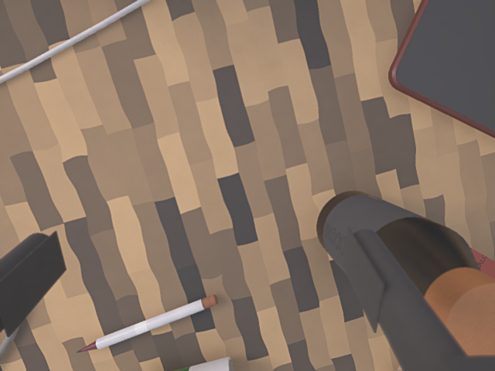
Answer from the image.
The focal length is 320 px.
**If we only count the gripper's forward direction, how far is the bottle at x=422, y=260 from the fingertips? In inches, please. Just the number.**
0.5

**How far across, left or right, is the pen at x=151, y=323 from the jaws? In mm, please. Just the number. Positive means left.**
50

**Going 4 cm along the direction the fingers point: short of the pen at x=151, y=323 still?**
yes

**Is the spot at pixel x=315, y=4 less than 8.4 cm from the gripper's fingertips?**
no

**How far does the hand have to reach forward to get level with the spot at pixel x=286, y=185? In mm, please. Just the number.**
107

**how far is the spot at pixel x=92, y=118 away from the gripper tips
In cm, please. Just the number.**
13.8

